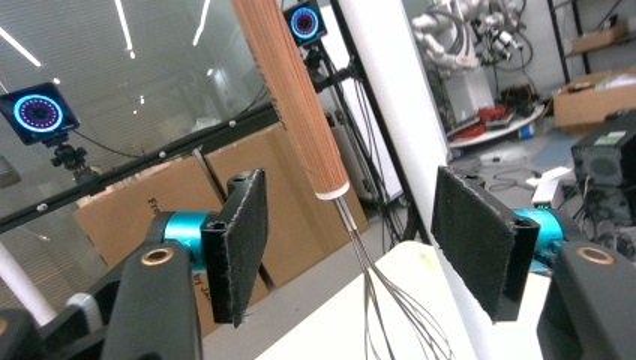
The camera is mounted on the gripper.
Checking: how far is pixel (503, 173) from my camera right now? 2.16 meters.
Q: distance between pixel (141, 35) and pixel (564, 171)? 2.94 meters.
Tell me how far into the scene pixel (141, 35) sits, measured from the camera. 2.42 meters.
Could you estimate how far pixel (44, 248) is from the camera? 2.20 meters.
